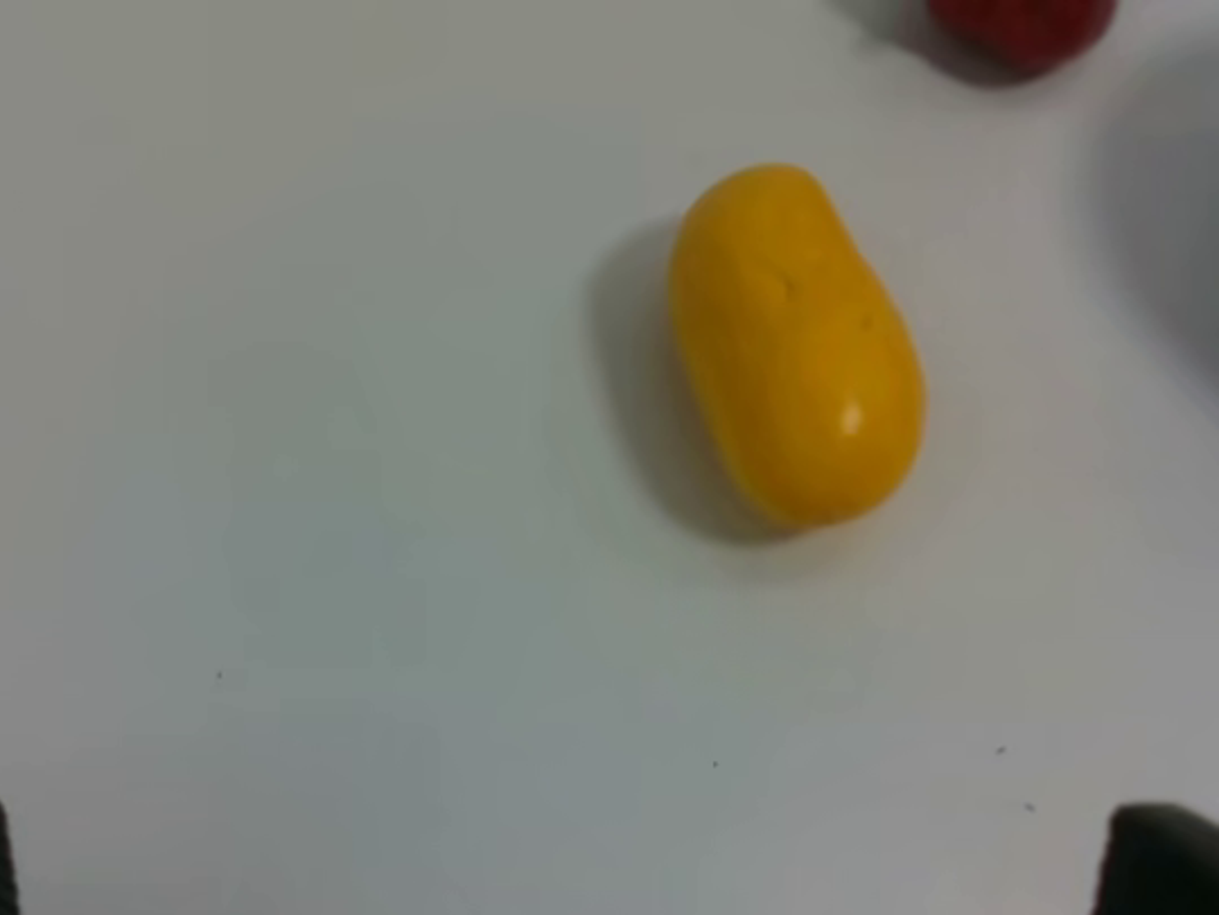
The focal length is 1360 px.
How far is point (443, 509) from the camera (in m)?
0.396
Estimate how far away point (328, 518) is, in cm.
39.3
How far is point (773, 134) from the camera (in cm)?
47.3
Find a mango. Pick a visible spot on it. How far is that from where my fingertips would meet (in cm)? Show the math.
Where the fingertips would meet: pixel (546, 884), depth ~ 12.4 cm
Mango: pixel (795, 344), depth ~ 35.9 cm
Forward = object depth - fingertip depth = 35.9 - 12.4 = 23.5 cm
Right of the fingertips ~ 7.2 cm
Down from the fingertips ~ -8.4 cm
Straight-line distance = sqrt(forward**2 + right**2 + down**2) = sqrt(23.5**2 + 7.2**2 + (-8.4)**2) = 26.0 cm
